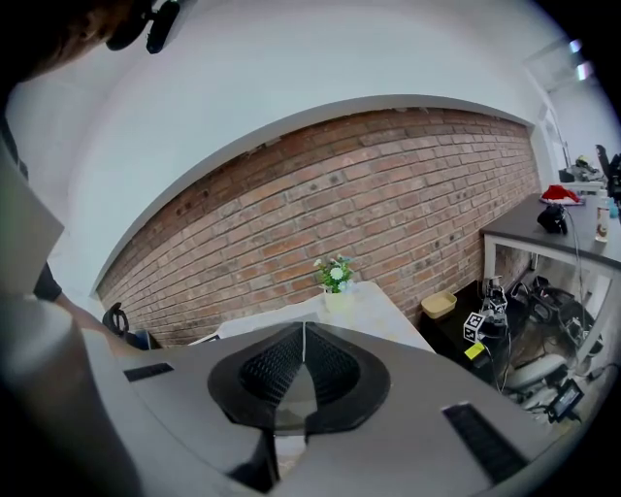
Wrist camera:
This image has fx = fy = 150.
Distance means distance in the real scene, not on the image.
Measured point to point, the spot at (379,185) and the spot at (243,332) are 0.846 m apart.
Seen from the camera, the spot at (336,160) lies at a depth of 0.523 m.
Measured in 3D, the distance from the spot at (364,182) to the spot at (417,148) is 0.333 m.
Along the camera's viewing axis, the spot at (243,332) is 0.561 m out.
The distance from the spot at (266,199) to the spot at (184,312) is 0.830 m.
